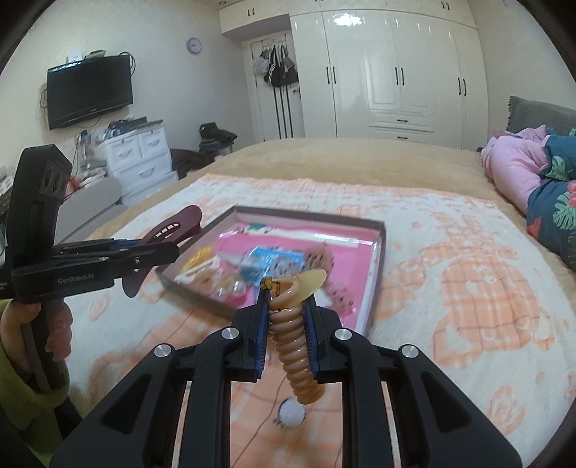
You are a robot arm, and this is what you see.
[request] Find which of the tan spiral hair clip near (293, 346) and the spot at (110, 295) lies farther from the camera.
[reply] the spot at (110, 295)
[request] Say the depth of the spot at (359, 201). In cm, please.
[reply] 47.6 cm
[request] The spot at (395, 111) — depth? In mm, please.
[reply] 1991 mm
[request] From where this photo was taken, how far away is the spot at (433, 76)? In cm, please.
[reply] 155.0 cm
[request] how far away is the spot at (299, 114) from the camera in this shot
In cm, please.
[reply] 286.5 cm
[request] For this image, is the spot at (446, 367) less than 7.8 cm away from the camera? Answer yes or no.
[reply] no
